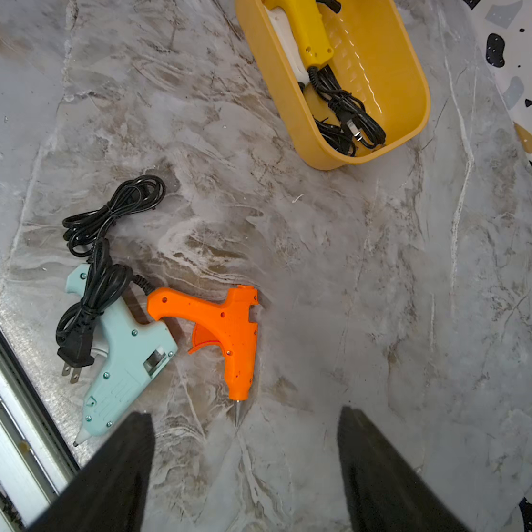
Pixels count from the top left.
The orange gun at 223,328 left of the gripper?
yes
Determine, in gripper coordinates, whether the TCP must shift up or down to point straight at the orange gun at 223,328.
Go down.
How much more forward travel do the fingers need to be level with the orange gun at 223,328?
Around 179 millimeters to go.
